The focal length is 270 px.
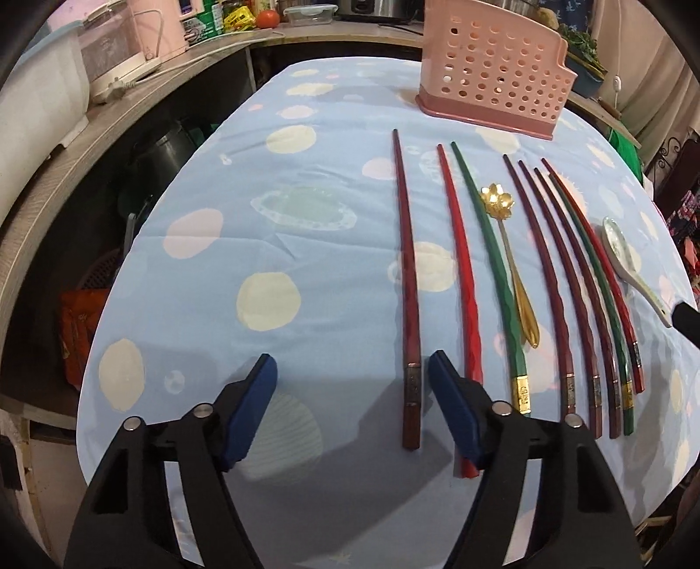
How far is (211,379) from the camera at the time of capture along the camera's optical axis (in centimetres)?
11.6

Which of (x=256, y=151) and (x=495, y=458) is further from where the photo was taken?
(x=256, y=151)

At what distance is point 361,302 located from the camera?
137 mm

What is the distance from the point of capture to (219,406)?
0.074 metres

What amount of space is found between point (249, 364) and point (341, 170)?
14.7 cm

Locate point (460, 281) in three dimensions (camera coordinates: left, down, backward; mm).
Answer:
(-62, -1, -143)

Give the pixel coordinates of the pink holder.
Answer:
(494, 74)

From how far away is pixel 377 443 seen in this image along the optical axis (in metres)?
0.103

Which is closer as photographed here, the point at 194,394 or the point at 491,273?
the point at 194,394

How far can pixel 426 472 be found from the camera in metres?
0.096

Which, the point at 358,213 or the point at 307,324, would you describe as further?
the point at 358,213

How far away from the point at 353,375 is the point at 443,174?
0.525 feet

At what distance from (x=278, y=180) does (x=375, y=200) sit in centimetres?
7.4

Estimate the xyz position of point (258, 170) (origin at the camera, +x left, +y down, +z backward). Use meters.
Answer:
(0.072, -0.089, -0.189)

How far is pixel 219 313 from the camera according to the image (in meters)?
0.133

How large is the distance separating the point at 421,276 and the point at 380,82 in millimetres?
313

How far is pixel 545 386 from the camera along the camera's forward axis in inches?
4.37

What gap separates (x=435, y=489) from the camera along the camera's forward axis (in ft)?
0.298
